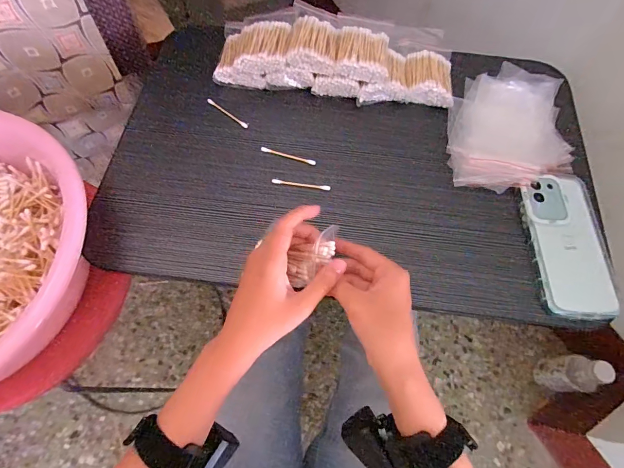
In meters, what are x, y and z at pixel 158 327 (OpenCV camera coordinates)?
(-0.363, 0.222, 0.829)

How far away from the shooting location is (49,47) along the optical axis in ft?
1.611

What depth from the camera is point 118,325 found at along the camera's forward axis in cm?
82.8

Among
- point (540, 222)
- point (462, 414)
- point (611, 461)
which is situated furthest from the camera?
point (462, 414)

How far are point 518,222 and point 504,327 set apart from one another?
20.93 inches

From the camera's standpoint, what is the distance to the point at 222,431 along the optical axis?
0.324m

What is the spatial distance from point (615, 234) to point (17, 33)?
969 mm

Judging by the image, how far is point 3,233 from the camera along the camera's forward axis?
371 mm

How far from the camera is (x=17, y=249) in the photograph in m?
0.369

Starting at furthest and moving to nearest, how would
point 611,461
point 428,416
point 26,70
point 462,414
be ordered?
1. point 462,414
2. point 611,461
3. point 26,70
4. point 428,416

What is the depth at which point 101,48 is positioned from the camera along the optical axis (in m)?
0.524

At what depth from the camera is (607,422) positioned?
0.610m

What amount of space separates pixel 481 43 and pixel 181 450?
32.13 inches

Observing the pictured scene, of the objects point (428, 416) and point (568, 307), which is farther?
point (568, 307)

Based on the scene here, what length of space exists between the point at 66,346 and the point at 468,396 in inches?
29.49

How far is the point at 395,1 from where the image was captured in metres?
0.980

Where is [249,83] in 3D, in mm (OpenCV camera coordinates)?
(-84, -205, 472)

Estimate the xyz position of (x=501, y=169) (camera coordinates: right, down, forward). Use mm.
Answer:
(216, -74, 391)

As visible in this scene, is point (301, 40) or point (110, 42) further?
point (110, 42)

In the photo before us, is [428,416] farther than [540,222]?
No

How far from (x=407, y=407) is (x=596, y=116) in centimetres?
61.6

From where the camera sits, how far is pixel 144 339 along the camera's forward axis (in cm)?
81.8

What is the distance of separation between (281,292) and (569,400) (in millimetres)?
777
